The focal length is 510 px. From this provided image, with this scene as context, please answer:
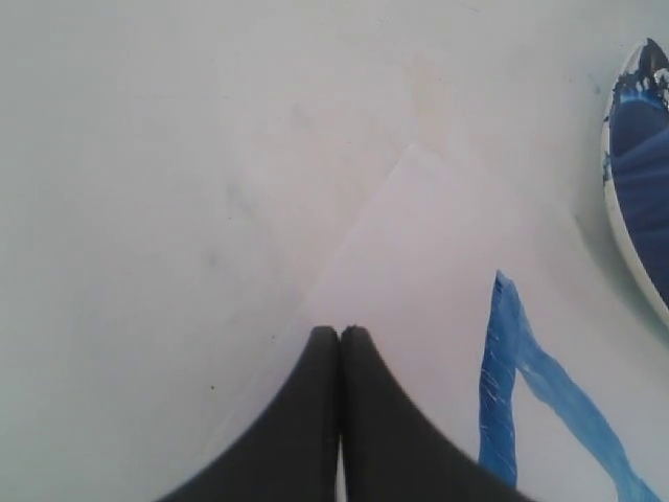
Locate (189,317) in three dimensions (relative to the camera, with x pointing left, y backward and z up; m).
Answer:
(0.045, -0.164, -0.028)

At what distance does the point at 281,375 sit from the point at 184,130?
9.4 centimetres

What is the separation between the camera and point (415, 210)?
0.235 metres

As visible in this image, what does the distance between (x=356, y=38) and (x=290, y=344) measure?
0.523 feet

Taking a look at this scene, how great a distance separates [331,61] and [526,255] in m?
0.138

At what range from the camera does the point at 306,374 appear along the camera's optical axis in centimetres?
9.2

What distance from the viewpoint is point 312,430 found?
0.075 metres

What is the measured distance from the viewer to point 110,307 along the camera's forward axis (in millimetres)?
153

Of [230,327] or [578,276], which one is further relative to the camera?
[578,276]

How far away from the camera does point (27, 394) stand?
13.5 cm

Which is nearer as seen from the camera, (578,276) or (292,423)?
(292,423)

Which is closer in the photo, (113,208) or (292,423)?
(292,423)

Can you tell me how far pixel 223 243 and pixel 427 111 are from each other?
139 mm

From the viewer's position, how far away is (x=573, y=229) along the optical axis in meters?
0.295

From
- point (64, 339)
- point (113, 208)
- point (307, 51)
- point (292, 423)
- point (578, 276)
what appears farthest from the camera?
point (578, 276)

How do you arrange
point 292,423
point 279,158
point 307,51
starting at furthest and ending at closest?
point 307,51, point 279,158, point 292,423

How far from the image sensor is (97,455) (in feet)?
0.453

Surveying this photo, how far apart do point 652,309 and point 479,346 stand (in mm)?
149

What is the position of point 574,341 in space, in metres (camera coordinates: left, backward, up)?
(-0.121, -0.259, -0.057)

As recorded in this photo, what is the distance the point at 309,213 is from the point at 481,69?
0.167 meters

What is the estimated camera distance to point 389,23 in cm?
27.7

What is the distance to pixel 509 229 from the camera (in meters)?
0.266

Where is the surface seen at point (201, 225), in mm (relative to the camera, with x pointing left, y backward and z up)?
(45, -178, 1)
